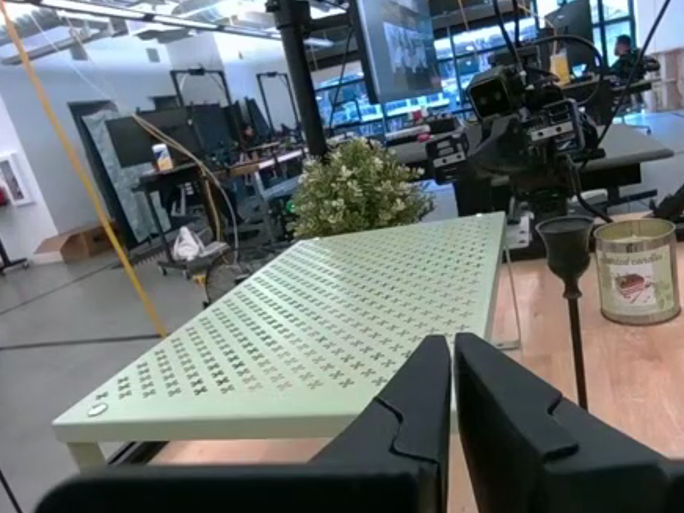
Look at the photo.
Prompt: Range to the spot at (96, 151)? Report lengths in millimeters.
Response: Roughly 5195 mm.

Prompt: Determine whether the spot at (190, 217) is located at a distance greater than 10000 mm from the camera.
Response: No

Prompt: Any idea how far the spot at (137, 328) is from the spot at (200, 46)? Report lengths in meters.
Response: Looks like 3.047 m.

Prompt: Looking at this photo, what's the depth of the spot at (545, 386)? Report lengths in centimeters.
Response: Looks like 7.5 cm.

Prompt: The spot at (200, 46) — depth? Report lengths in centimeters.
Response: About 517.2 cm from the camera.

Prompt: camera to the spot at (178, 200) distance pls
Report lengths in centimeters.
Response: Depth: 487.1 cm.

